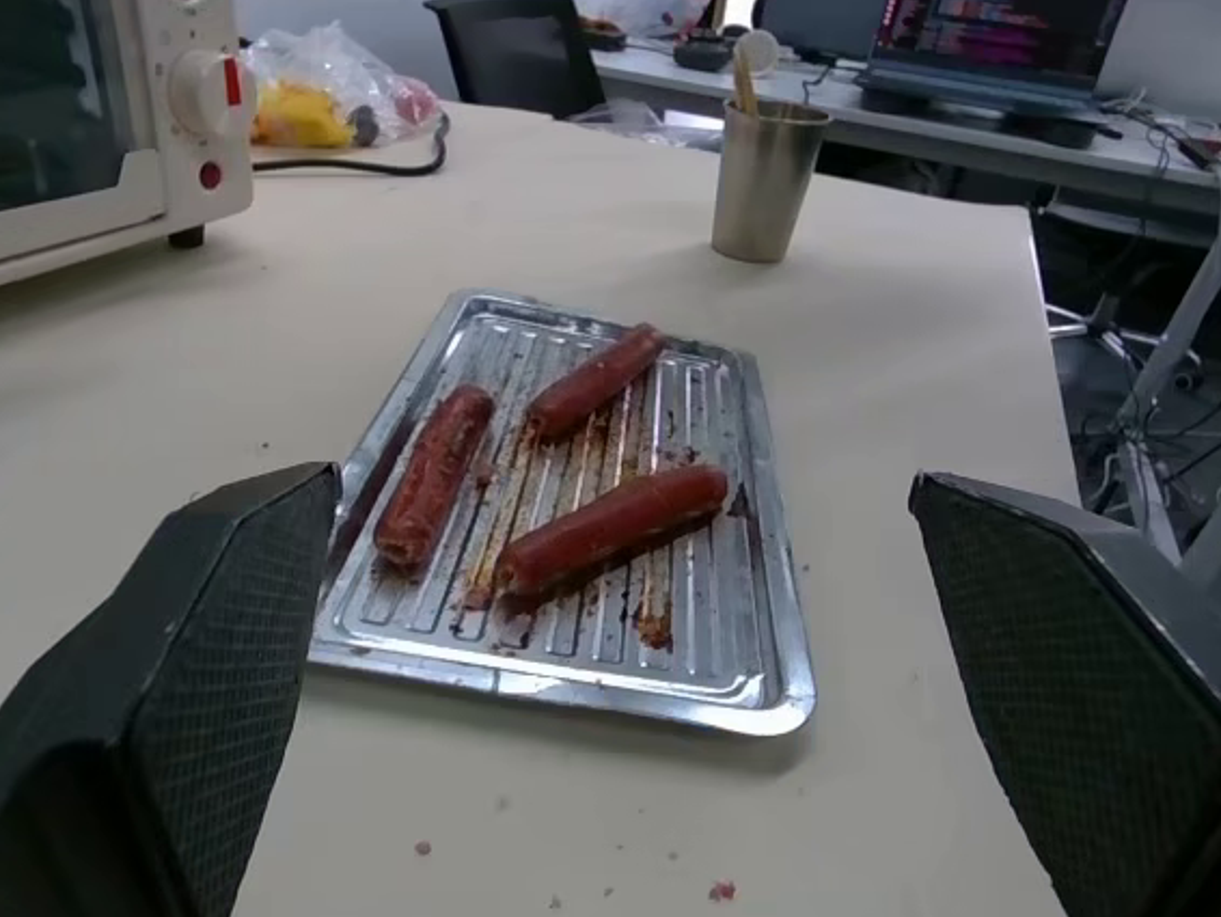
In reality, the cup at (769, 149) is 0.052 m wide.
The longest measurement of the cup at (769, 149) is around 0.107 m.
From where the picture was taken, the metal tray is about 0.249 m away.
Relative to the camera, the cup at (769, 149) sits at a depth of 0.507 m.
